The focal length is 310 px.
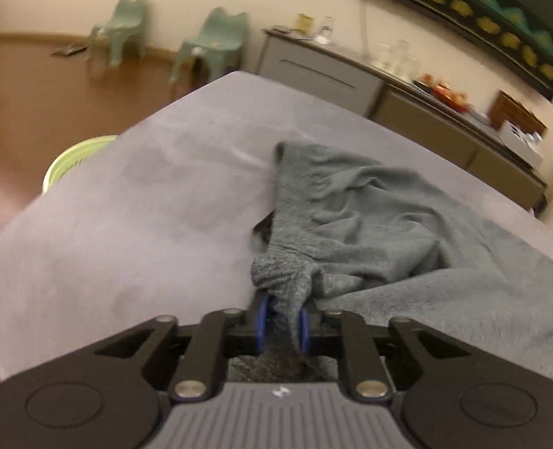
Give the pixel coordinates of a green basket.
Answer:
[74, 163]

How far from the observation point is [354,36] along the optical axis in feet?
5.14

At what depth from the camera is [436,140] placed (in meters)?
1.45

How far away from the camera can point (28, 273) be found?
183 millimetres

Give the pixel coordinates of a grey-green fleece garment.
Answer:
[370,229]

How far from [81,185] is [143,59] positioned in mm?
2206

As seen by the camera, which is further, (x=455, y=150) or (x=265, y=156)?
(x=455, y=150)

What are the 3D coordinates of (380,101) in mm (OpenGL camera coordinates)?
(552, 655, -1468)

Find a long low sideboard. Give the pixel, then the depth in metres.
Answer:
(403, 89), 1.381 metres

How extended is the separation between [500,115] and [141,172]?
2.08 m

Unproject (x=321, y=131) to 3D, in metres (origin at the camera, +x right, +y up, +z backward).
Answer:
(0.082, 0.170, -0.535)

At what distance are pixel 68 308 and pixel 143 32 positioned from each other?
2439mm

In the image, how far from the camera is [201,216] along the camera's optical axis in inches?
11.13

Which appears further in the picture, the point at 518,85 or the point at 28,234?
the point at 518,85

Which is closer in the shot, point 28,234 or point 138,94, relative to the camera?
point 28,234

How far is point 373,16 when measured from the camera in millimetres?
1448

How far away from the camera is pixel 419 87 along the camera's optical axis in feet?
4.68

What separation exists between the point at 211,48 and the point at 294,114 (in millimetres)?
1333

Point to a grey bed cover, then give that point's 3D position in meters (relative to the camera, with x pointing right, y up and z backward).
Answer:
(136, 229), at (-0.123, -0.004, -0.249)

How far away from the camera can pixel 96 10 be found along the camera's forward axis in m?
1.77

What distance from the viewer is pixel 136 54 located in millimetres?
1951
